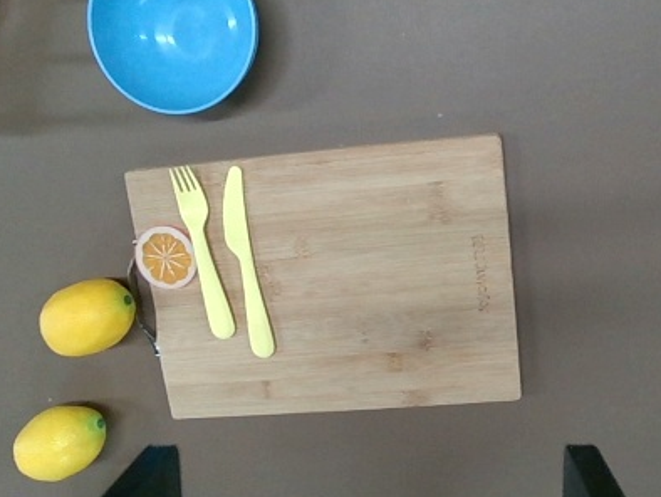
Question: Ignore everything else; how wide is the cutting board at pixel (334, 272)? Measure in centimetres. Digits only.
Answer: 24

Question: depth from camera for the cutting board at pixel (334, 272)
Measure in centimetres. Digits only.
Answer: 58

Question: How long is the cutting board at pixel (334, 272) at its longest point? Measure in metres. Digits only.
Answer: 0.34

